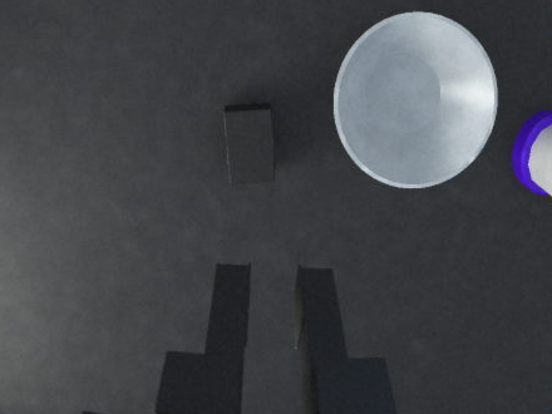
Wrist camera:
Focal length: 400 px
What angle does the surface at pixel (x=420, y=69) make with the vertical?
~89 degrees
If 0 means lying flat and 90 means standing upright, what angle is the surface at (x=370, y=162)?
~52 degrees
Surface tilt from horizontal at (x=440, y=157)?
~50 degrees
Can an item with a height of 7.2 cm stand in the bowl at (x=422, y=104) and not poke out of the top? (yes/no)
No
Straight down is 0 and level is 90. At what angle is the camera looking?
~26 degrees
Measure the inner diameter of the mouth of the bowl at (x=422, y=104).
~13.8 cm
